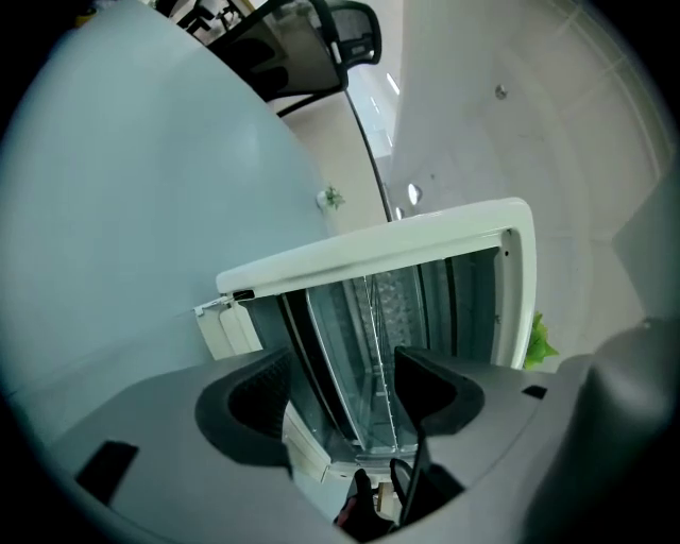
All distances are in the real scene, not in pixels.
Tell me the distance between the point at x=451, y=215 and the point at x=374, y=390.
approximately 393mm
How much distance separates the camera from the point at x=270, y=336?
approximately 167mm
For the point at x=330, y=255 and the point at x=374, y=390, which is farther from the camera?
the point at x=374, y=390
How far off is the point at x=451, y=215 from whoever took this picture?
approximately 78mm
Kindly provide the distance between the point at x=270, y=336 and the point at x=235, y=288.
approximately 76mm
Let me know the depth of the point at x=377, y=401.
approximately 291mm
